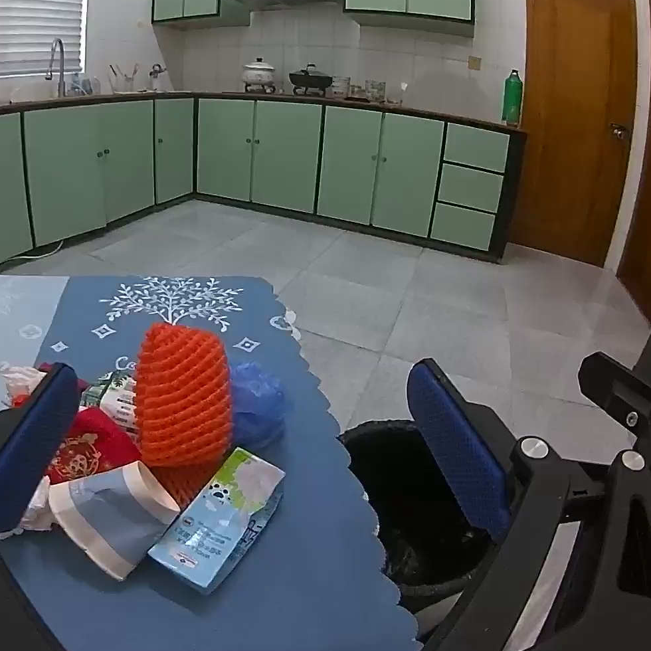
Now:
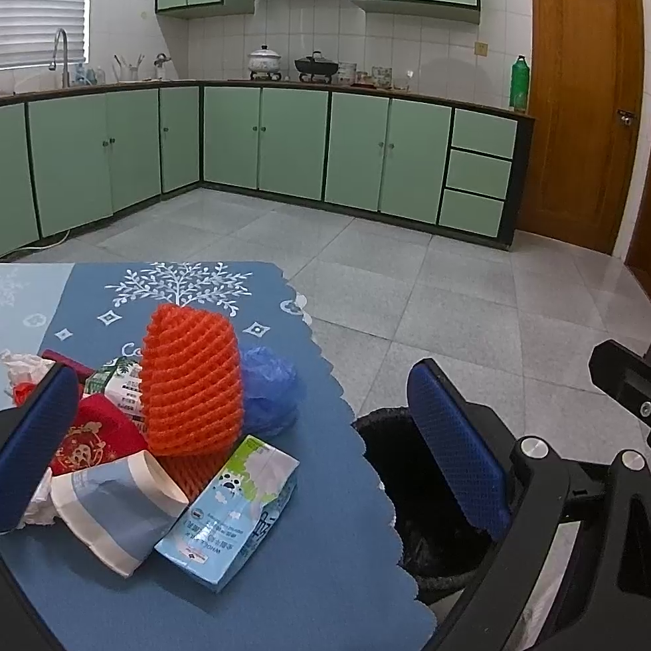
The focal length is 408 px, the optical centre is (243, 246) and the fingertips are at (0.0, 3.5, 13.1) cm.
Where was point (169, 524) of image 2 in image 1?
[161, 530]
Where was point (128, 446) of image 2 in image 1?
[122, 457]
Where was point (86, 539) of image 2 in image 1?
[81, 544]
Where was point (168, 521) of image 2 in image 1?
[160, 527]
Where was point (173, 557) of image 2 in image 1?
[165, 561]
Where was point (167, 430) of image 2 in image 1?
[160, 442]
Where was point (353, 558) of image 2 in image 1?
[336, 565]
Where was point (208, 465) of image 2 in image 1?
[198, 475]
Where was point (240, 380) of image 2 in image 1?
[230, 395]
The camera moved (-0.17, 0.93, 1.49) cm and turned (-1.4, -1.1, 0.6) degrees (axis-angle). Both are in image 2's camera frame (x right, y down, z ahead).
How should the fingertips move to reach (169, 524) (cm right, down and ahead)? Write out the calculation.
Same point in image 1: (161, 530)
Lens distortion: too large to triangulate
Depth ~ 21.2 cm
Right of the camera ~ -4.7 cm
Down from the camera ~ 17.7 cm
From the fingertips = (right, down, depth) - fingertips = (-4.7, 17.7, 21.2) - (0.0, 3.5, 13.1) = (-4.7, 14.2, 8.1) cm
Between the fingers? no
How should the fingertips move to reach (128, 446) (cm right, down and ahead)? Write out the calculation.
Same point in image 1: (122, 457)
Lens distortion: too large to triangulate
Depth ~ 25.6 cm
Right of the camera ~ -8.2 cm
Down from the camera ~ 14.2 cm
From the fingertips = (right, down, depth) - fingertips = (-8.2, 14.2, 25.6) - (0.0, 3.5, 13.1) = (-8.2, 10.7, 12.5) cm
Between the fingers? no
